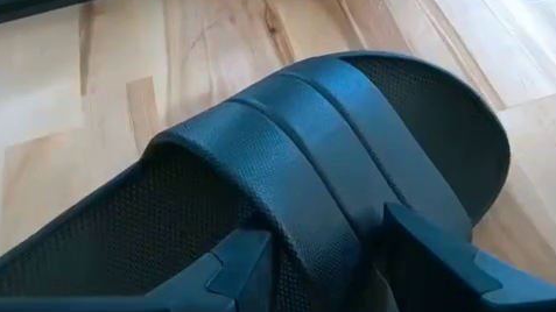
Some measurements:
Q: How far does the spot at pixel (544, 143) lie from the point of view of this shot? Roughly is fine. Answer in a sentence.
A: The depth is 7 inches.
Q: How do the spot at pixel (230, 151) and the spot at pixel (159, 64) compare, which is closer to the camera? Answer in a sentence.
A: The spot at pixel (230, 151) is in front.
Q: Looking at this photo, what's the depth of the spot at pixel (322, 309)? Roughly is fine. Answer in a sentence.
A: I'd say 4 inches.
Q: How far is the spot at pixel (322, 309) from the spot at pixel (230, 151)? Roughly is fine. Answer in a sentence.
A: I'd say 2 inches.
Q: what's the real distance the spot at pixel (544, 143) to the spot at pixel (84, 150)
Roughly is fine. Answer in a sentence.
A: The distance is about 9 inches.
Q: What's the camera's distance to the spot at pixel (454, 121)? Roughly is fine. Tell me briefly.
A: Approximately 5 inches.
